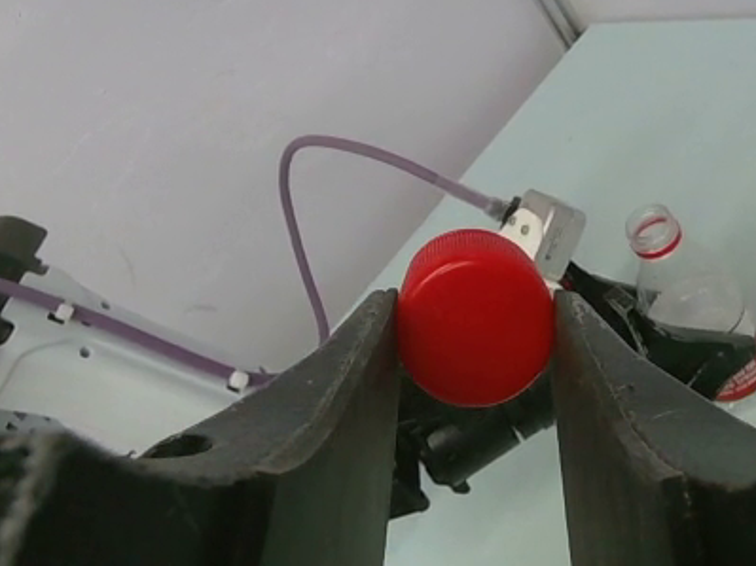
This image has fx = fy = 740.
**Question:** A tray lid slides in from the camera's right side. Which is hidden last: the bottle at x=686, y=288 or the small round red plastic cap at x=476, y=305?
**Answer:** The small round red plastic cap.

**Question:** Rotate the picture 90 degrees clockwise. Does the small round red plastic cap at x=476, y=305 end up above or below the bottle at x=686, y=288?
**Answer:** Above.

**Question:** A gripper starting at the camera moves straight at a fixed speed. Which of the bottle at x=686, y=288 or the small round red plastic cap at x=476, y=305 takes less time to reach?
**Answer:** The small round red plastic cap.

**Question:** If the lens is focused on the small round red plastic cap at x=476, y=305, should I tell the photographer to turn the focus farther or nearer to sharpen the bottle at x=686, y=288?
**Answer:** Farther.

